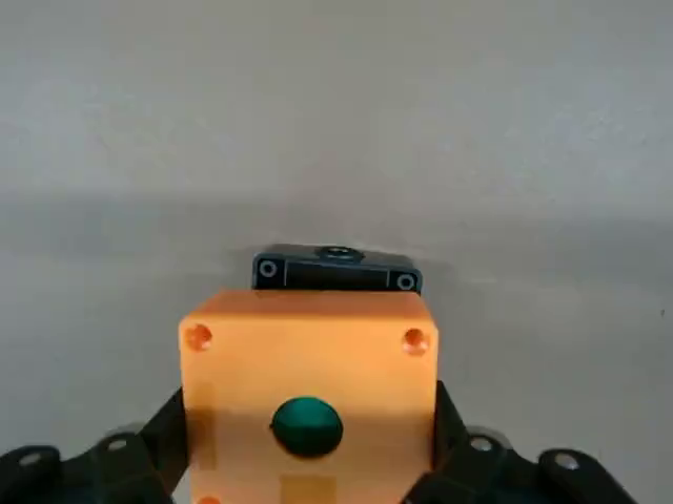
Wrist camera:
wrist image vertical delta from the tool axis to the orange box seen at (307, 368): 23mm up.
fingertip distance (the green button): 35mm.
